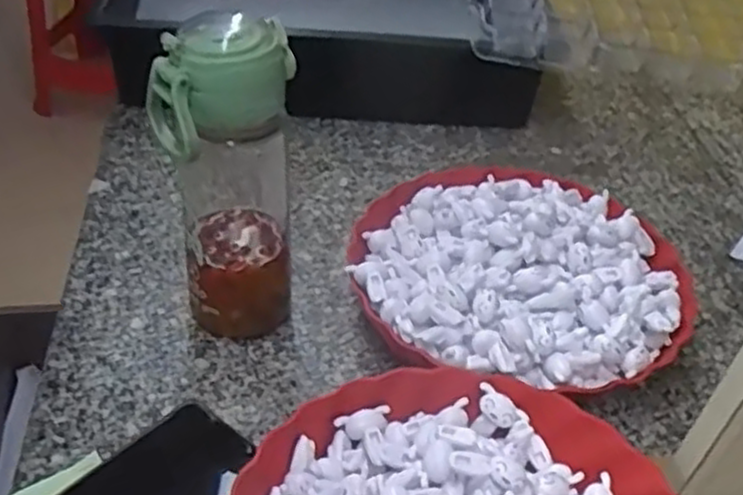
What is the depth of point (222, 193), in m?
0.466
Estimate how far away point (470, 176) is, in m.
0.541
